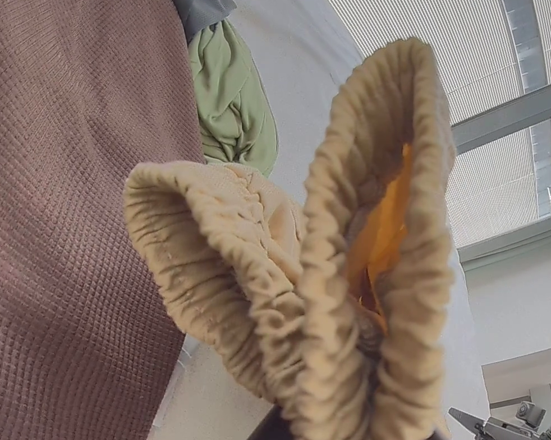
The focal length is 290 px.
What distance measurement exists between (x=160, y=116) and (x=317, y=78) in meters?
0.365

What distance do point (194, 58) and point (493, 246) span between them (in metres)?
2.191

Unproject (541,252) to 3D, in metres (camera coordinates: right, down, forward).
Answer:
(1.851, 0.243, 1.508)

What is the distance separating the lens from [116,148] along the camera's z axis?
4.89 inches

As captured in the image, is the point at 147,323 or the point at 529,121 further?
the point at 529,121

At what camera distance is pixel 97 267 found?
10.2 cm

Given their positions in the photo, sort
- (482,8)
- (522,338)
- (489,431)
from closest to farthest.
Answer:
1. (489,431)
2. (482,8)
3. (522,338)

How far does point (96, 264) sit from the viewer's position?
10.2cm

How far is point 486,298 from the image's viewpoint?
1.694 metres

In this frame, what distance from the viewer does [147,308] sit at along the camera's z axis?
122 mm

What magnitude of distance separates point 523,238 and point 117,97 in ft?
7.469

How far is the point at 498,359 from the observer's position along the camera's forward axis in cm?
147.1

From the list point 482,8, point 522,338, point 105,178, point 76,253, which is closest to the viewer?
point 76,253

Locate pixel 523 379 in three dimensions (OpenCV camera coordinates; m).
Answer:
(1.795, 1.247, 1.503)

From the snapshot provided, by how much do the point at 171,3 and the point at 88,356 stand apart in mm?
193

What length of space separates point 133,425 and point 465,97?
5.531ft

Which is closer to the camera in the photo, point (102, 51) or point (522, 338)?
point (102, 51)

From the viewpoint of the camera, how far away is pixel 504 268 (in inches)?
65.82

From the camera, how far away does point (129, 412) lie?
0.333ft

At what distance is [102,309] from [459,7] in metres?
1.429

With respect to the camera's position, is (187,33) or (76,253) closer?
(76,253)

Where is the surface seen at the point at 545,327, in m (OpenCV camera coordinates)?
(1.730, 0.741, 1.325)

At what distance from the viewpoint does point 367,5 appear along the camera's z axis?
0.981 metres
